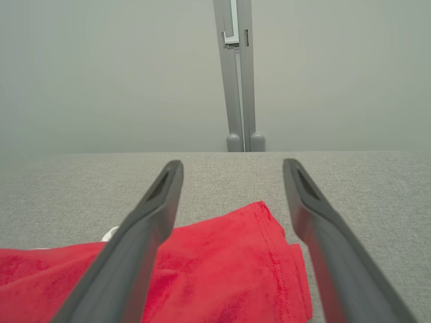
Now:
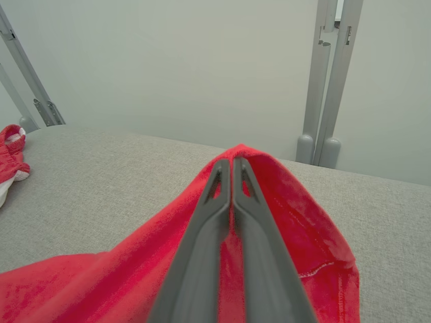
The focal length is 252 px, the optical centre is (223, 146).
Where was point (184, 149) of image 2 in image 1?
[104, 156]
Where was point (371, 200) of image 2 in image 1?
[274, 166]
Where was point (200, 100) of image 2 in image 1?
[128, 117]
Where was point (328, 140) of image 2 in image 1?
[253, 135]
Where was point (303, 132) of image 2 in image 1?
[230, 132]
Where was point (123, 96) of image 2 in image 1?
[46, 125]
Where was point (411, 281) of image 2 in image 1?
hidden
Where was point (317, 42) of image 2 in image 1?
[222, 47]
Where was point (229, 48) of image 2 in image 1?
[145, 63]
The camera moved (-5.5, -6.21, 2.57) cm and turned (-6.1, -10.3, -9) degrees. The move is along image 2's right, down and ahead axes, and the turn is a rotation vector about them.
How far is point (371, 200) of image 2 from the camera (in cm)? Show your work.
In image 1: (274, 166)
Lens distortion: small
With the camera's turn undone = (274, 166) rotated by (6.1, 10.3, 9) degrees = (321, 151)
Parallax in x = 321 − 371 = -50 px
Pixels from centre = 321 − 223 = 98 px
Depth = (focal length × move right − pixels from centre × move ahead) ÷ parallax = (252 × (-5.5) − 98 × 2.57) ÷ (-50) = (-1386 − 251.86) ÷ (-50) = -1637.86 ÷ (-50) = 32.8 cm
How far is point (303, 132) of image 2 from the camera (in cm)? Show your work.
In image 1: (230, 132)
Lens distortion: small
With the camera's turn undone = (230, 132) rotated by (6.1, 10.3, 9) degrees = (281, 109)
Parallax in y = 109 − 132 = -23 px
Pixels from centre = 109 − 146 = -37 px
Depth = (focal length × move down − pixels from centre × move ahead) ÷ parallax = (252 × (-6.21) − (-37) × 2.57) ÷ (-23) = (-1564.92 − (-95.09)) ÷ (-23) = -1469.83 ÷ (-23) = 63.9 cm
